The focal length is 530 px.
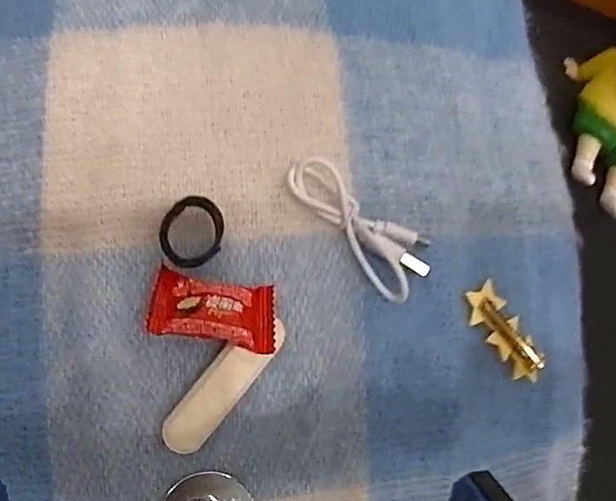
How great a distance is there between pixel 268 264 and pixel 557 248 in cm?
15.8

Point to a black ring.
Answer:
(189,232)

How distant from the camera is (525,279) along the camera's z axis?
250 millimetres

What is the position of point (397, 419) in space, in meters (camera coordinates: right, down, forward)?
(0.040, 0.071, 0.216)

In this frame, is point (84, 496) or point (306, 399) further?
point (306, 399)

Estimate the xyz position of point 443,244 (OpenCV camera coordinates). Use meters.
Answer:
(0.063, -0.004, 0.237)

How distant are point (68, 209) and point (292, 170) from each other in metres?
0.092

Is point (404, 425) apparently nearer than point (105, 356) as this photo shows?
No

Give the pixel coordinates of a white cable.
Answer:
[353,232]

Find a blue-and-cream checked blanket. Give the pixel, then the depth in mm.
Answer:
(201,12), 222 mm

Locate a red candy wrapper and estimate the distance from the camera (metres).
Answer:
(209, 307), 0.186 metres

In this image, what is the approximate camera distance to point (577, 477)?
245 mm

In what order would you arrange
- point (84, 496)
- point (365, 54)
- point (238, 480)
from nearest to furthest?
point (84, 496), point (238, 480), point (365, 54)

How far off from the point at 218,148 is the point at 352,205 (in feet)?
0.196

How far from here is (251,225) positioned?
211 millimetres

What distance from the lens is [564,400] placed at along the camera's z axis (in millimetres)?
247

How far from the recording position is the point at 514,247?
0.251 metres

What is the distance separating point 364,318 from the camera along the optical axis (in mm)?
218

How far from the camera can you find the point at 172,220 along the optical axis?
19.7 cm

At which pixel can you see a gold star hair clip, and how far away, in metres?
[504, 333], 0.237 metres

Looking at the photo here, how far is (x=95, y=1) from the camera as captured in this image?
208mm

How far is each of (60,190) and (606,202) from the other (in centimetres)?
29.2
